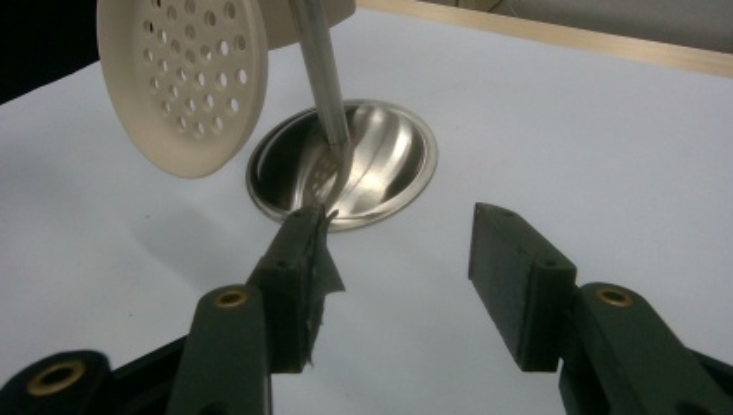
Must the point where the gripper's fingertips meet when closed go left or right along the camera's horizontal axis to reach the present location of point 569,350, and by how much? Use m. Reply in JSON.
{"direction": "right", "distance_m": 0.029}

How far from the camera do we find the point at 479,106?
32.4 cm

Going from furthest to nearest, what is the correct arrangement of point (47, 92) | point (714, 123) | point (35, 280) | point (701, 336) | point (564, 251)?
point (47, 92), point (714, 123), point (35, 280), point (564, 251), point (701, 336)

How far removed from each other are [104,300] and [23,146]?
0.749 ft

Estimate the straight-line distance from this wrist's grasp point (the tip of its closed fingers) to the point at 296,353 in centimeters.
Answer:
5.0

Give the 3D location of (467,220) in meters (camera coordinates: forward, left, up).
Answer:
(0.248, -0.067, -0.009)

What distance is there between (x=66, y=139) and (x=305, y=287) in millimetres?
400

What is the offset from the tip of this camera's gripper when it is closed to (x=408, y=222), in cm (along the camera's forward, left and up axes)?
(14.0, -2.0, -0.3)

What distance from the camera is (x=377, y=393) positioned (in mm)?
185

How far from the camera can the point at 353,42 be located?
1.384ft

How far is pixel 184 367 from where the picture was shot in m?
0.05

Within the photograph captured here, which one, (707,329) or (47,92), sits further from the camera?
(47,92)

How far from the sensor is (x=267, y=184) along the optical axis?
0.28 m

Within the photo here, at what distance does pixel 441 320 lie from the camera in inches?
8.08

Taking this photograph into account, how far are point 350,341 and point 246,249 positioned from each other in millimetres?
97

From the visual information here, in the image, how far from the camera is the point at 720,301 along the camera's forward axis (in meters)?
0.19

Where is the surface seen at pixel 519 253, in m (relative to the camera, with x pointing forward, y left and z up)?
(0.076, -0.031, -0.009)

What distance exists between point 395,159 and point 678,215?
18.5 cm

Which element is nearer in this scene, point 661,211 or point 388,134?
point 661,211

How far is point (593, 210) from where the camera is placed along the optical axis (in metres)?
0.24

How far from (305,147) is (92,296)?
0.17m

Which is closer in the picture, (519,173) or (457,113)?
(519,173)

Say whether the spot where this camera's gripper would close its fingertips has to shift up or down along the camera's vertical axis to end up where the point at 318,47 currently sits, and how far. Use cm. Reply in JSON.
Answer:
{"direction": "up", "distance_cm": 10.1}

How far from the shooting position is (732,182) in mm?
243

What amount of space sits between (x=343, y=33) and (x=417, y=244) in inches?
12.13

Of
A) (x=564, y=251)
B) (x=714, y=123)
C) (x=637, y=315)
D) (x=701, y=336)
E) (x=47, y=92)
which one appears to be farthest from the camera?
(x=47, y=92)

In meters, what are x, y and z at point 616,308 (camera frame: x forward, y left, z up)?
(0.064, -0.043, -0.017)
